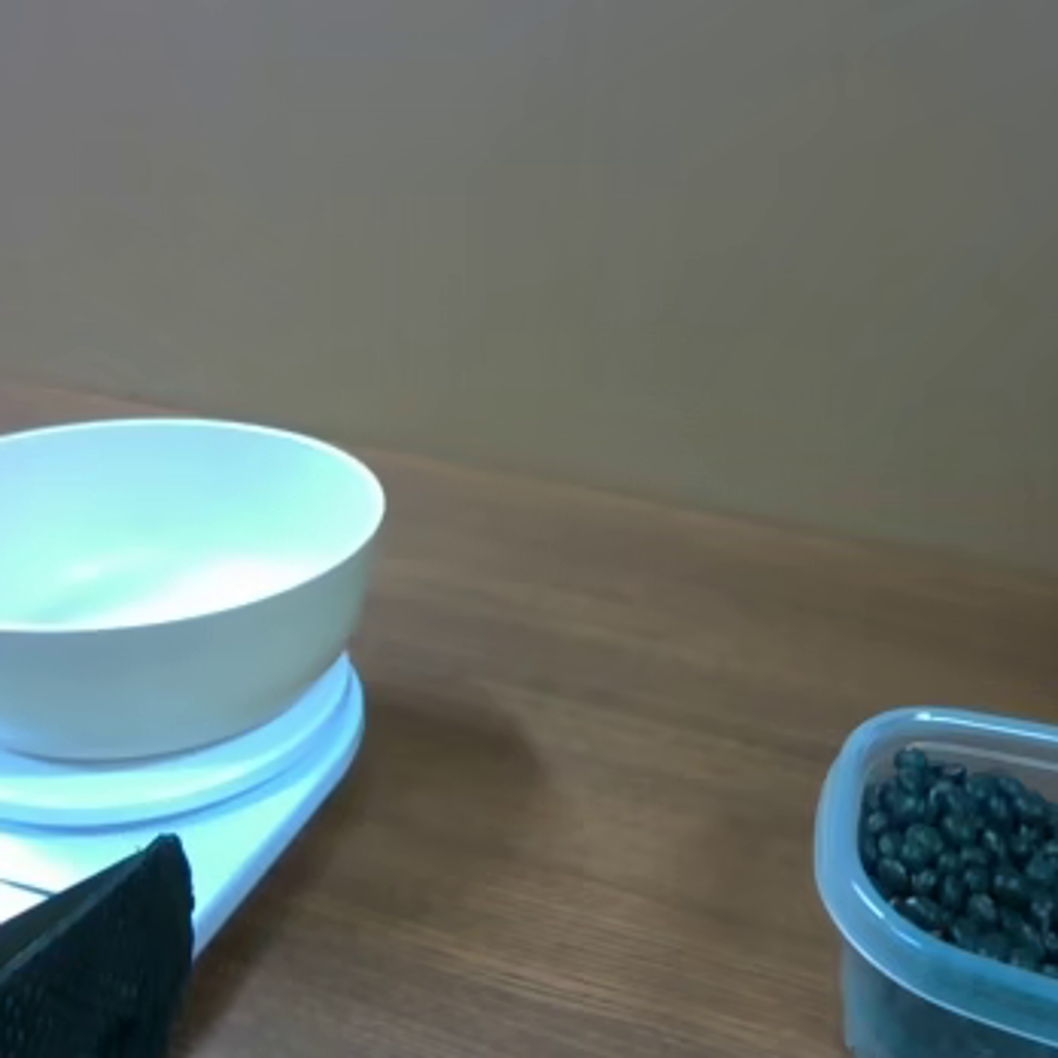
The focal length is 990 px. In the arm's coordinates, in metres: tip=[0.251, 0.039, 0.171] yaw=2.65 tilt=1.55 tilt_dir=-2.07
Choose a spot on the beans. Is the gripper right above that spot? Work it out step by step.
Beans: at (989, 849)
Spot straight below the gripper: below the image
Error right in the image ≈ 0.103 m
Error up in the image ≈ 0.144 m
Image right, in the arm's axes = (cos(yaw), sin(yaw)) = (cos(2.65), sin(2.65)) = (-0.882, 0.472)
Image up, in the arm's axes = (-sin(yaw), cos(yaw)) = (-0.472, -0.882)
Move = error right * image right + error up * image up = 0.103 * (-0.882, 0.472) + 0.144 * (-0.472, -0.882) = (-0.159, -0.078) m
Target = tip + move = (0.251, 0.039) + (-0.159, -0.078) = (0.092, -0.039) m
Distance to move = sqrt((-0.159)^2 + (-0.078)^2) = 0.177 m
Lined up (within 0.02 m)? 0.177 >= 0.02, so no
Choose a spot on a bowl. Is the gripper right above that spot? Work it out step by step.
Bowl: at (104, 563)
Spot straight below the gripper: below the image
Error right in the image ≈ -0.216 m
Error up in the image ≈ 0.283 m
Image right, in the arm's axes = (cos(yaw), sin(yaw)) = (cos(2.65), sin(2.65)) = (-0.882, 0.472)
Image up, in the arm's axes = (-sin(yaw), cos(yaw)) = (-0.472, -0.882)
Move = error right * image right + error up * image up = -0.216 * (-0.882, 0.472) + 0.283 * (-0.472, -0.882) = (0.057, -0.352) m
Target = tip + move = (0.251, 0.039) + (0.057, -0.352) = (0.308, -0.313) m
Distance to move = sqrt(0.057^2 + (-0.352)^2) = 0.357 m
Lined up (within 0.02 m)? 0.357 >= 0.02, so no
